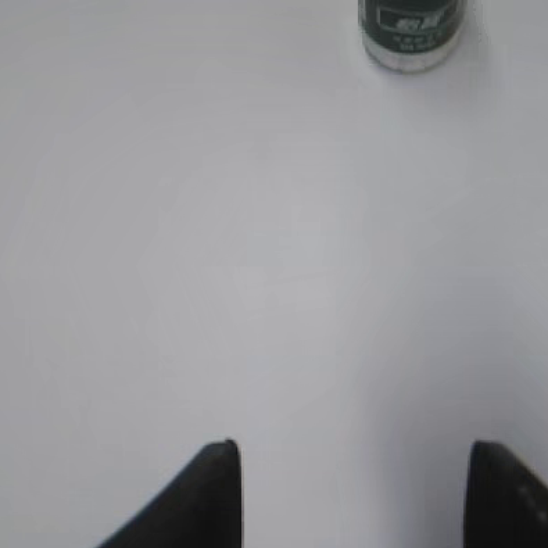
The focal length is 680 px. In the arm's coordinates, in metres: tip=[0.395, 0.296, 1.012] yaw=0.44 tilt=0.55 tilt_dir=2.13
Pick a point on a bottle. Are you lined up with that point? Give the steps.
Bottle: at (408, 35)
Going straight down, the gripper lands at: (375, 455)
Offset right in the picture ≈ 0.018 m
Offset up in the picture ≈ 0.214 m
Picture right, in the arm's axes = (cos(yaw), sin(yaw)) = (cos(0.44), sin(0.44)) = (0.905, 0.426)
Picture up, in the arm's axes = (-sin(yaw), cos(yaw)) = (-0.426, 0.905)
Move = offset right · picture right + offset up · picture up = 0.018 · (0.905, 0.426) + 0.214 · (-0.426, 0.905) = (-0.075, 0.201) m
Goal = tip + move = (0.395, 0.296) + (-0.075, 0.201) = (0.320, 0.497) m
Distance to move = √((-0.075)² + 0.201²) = 0.215 m
Lined up (within 0.02 m)? 0.215 ≥ 0.02, so no
